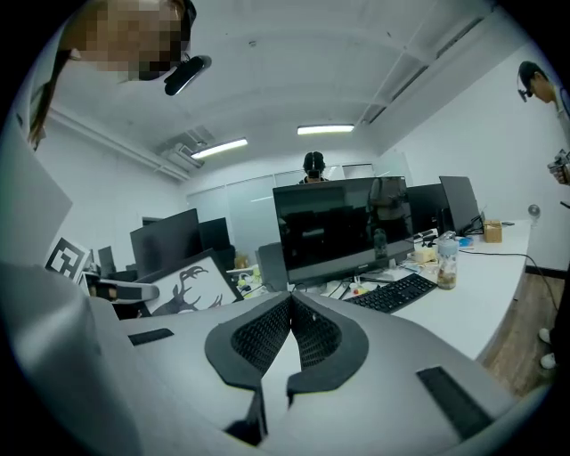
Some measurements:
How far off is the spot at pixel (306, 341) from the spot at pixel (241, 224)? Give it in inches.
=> 131.0 inches
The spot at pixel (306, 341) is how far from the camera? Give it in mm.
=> 78 millimetres
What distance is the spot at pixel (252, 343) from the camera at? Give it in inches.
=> 2.4 inches
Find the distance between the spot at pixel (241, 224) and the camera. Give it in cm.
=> 318.6 centimetres
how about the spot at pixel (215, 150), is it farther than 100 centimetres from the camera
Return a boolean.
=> true
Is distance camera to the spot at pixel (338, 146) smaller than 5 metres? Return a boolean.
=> true
